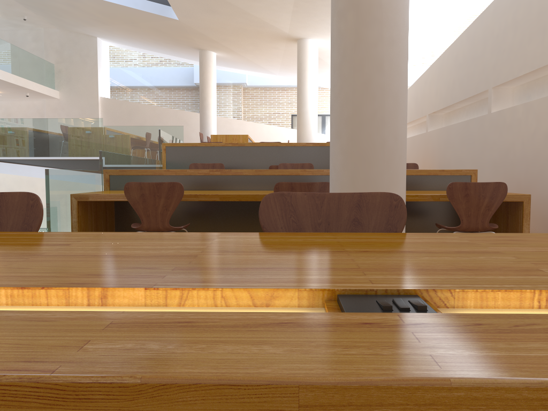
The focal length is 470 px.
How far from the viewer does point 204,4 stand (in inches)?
312

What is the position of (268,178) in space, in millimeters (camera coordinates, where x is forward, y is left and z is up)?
(4055, 48, 231)

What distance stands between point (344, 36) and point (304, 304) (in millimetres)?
2256

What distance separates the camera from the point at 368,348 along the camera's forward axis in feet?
1.15

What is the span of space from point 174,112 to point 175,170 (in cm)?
1026

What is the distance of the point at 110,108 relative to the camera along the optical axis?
13.8 metres

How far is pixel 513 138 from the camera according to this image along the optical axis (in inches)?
176

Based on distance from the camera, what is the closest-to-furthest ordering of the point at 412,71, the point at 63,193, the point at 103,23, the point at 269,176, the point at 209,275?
the point at 209,275, the point at 63,193, the point at 269,176, the point at 412,71, the point at 103,23

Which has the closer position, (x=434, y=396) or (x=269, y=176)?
(x=434, y=396)

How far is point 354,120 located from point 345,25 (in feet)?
1.65

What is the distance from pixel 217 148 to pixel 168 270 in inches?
249

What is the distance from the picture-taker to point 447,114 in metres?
6.94

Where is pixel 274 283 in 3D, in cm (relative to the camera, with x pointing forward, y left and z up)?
(56, 0, -9)

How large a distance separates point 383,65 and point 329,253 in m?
1.94

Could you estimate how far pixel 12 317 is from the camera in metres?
0.43

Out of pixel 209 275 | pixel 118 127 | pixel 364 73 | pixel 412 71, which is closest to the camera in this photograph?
pixel 209 275

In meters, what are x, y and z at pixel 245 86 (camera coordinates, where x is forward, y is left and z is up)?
(13.96, 0.83, 3.49)

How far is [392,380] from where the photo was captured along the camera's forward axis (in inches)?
11.7

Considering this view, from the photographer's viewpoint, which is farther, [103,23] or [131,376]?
[103,23]

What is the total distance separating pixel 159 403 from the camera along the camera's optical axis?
30 centimetres

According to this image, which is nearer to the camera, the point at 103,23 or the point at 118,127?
the point at 118,127

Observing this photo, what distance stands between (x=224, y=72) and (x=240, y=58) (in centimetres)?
191

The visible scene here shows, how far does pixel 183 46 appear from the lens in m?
12.0
